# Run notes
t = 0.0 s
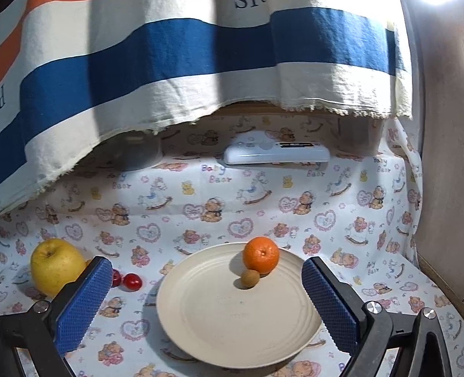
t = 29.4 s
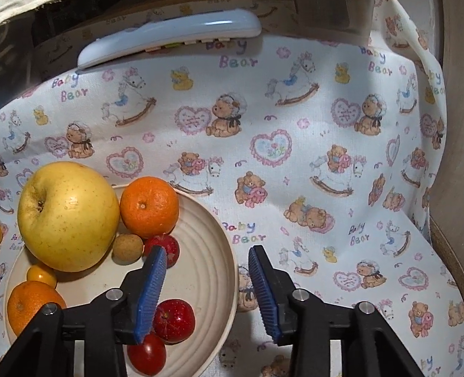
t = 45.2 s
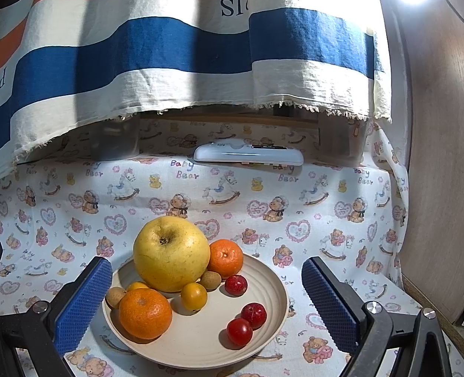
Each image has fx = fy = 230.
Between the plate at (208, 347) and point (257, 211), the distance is 19 centimetres.
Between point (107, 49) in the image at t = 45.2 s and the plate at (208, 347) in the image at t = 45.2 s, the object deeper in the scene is point (107, 49) in the image at t = 45.2 s.
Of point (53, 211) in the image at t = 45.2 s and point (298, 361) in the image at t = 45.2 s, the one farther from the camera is point (53, 211) in the image at t = 45.2 s.
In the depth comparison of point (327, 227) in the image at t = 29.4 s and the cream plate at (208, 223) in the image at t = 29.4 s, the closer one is the cream plate at (208, 223) in the image at t = 29.4 s.
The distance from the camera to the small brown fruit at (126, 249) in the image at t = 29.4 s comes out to 15 centimetres.
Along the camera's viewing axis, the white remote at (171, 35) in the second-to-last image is 12 centimetres out.
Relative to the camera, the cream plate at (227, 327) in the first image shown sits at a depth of 21 centimetres.
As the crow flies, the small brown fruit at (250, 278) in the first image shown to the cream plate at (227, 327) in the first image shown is 7 centimetres.
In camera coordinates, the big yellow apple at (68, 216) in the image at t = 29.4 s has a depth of 11 centimetres.
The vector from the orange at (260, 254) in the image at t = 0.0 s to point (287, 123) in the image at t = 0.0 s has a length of 24 centimetres.
